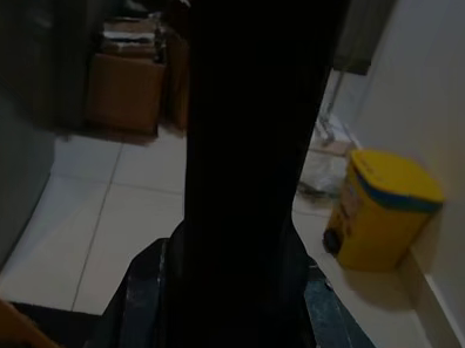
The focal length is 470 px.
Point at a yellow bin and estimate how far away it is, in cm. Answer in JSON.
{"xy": [390, 196], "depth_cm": 100.8}
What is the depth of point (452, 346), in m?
0.935
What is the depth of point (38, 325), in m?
0.883
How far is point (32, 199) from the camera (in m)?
1.086
